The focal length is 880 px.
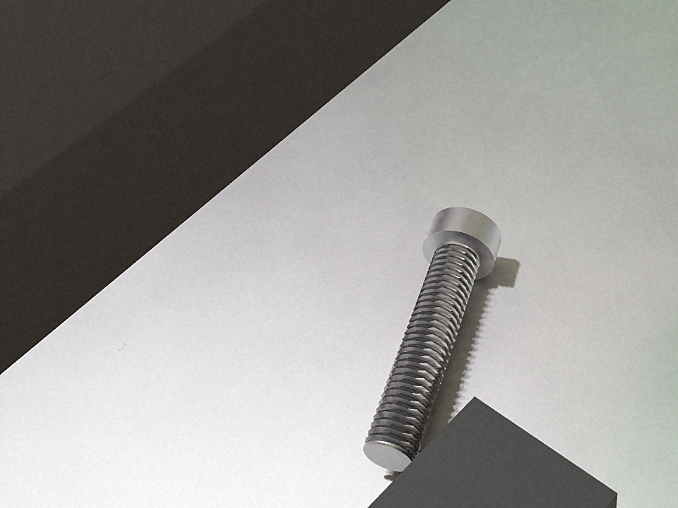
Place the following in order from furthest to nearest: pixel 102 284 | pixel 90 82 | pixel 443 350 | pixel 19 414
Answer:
pixel 102 284 → pixel 90 82 → pixel 19 414 → pixel 443 350

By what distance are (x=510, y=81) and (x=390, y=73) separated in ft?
0.178

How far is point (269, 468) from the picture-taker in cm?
26.9

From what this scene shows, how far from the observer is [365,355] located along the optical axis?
29.1cm

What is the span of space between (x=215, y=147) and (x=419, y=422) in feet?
1.598

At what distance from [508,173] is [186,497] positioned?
167mm

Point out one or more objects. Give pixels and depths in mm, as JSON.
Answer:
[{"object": "bolt", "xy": [431, 333], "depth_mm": 268}]

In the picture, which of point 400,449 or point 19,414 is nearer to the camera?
point 400,449

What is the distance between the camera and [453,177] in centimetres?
34.0

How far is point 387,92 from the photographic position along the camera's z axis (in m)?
0.384

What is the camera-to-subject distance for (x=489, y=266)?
0.965 ft

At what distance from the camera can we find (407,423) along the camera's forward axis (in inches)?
9.79

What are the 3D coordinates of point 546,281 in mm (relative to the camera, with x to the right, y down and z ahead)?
(70, 9, 297)

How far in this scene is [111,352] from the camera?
12.36 inches

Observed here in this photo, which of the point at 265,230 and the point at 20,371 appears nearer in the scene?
the point at 20,371

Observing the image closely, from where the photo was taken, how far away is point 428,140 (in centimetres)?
35.7

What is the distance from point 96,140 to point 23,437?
1.171 feet

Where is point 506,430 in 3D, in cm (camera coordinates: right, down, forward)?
(4.5, 4.7, 23.5)
